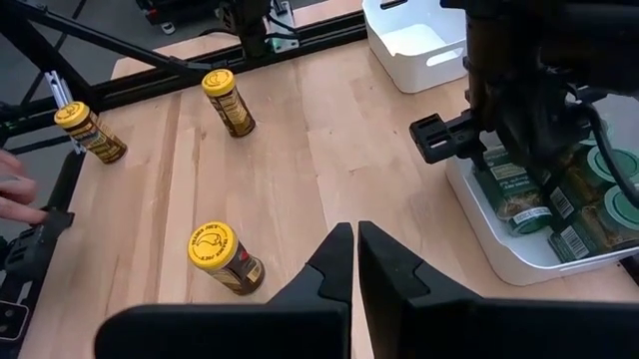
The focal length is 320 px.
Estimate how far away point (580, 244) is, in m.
0.305
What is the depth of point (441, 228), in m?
0.399
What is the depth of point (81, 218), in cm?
51.5
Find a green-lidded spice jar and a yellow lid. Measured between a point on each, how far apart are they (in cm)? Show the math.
Green-lidded spice jar: at (511, 190), depth ≈ 35.4 cm
Yellow lid: at (214, 240), depth ≈ 32.5 cm
Gap in the image plane ≈ 32.2 cm
Depth gap = 35.4 - 32.5 = 2.9 cm
Total distance = √(gap in the image plane² + depth gap²) = √(32.2² + 2.9²) = 32.3 cm
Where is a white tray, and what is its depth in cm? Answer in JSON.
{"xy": [526, 264], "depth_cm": 29.7}
